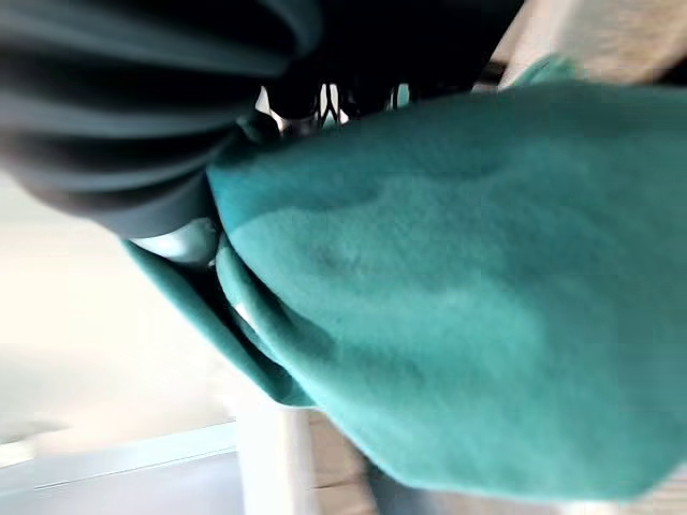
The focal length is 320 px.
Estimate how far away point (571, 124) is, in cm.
5.5
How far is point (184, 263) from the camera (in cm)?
7.8
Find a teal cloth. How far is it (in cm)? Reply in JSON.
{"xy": [454, 270], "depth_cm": 5.5}
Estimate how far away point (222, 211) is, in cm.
6.5
